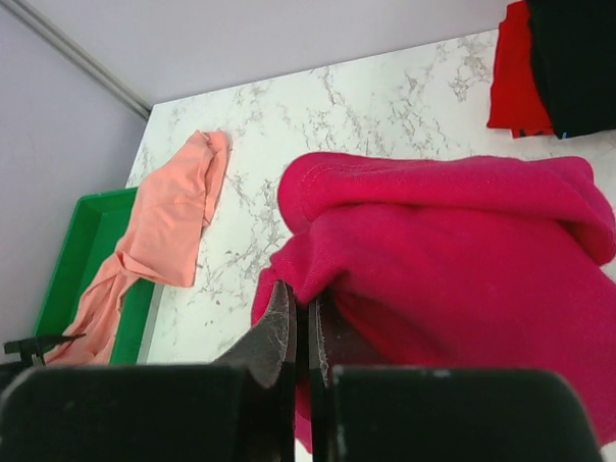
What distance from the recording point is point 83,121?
89.8 cm

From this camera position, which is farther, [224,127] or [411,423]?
[224,127]

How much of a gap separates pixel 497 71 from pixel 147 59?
27.61 inches

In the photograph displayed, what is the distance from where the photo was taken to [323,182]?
5.86 inches

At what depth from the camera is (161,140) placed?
36.95 inches

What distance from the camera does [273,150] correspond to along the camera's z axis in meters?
0.767

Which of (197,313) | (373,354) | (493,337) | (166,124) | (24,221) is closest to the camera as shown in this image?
(373,354)

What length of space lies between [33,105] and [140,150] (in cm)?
22.7

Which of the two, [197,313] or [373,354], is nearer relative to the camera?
[373,354]

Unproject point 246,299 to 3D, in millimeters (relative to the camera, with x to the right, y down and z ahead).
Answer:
(-103, 114, 664)

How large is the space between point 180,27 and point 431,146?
1.740ft

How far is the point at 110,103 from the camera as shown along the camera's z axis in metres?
0.957

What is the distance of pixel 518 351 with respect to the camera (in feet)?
0.408

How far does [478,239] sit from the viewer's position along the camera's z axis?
0.133 metres

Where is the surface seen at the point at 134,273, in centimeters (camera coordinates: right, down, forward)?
(-31.1, 7.7, 71.1)

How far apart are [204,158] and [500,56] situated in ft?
1.773

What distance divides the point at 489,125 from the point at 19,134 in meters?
0.854

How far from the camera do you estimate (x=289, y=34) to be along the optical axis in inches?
29.09

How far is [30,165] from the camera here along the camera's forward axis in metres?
0.798

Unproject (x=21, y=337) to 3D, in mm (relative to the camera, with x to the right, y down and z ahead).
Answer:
(-570, 212, 787)

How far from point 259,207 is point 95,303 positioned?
0.386m

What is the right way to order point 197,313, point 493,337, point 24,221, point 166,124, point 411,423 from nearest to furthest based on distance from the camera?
point 411,423 < point 493,337 < point 197,313 < point 24,221 < point 166,124

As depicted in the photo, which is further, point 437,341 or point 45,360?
point 45,360
